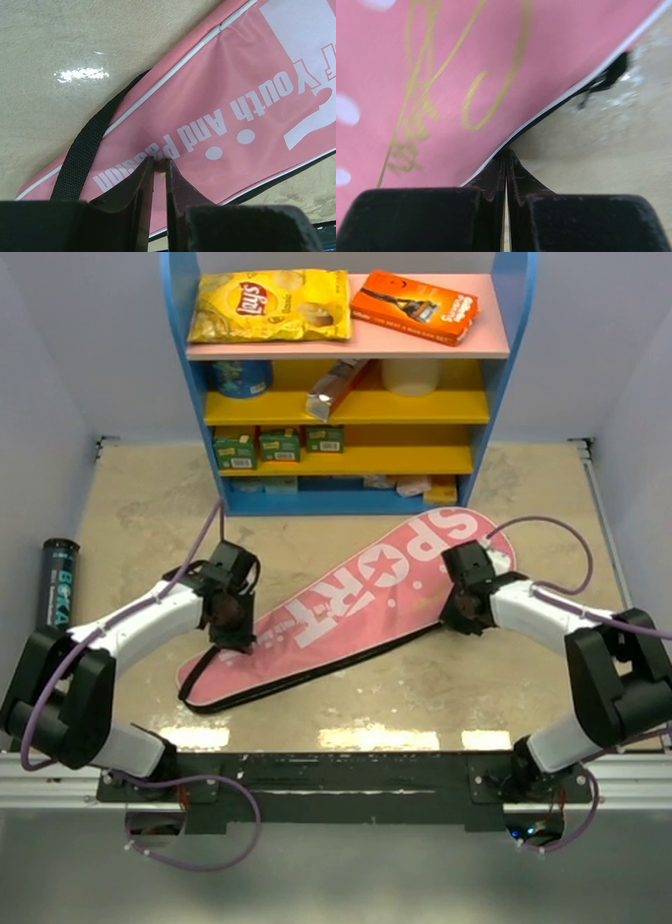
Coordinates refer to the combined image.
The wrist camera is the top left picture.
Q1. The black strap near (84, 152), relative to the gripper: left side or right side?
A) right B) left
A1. B

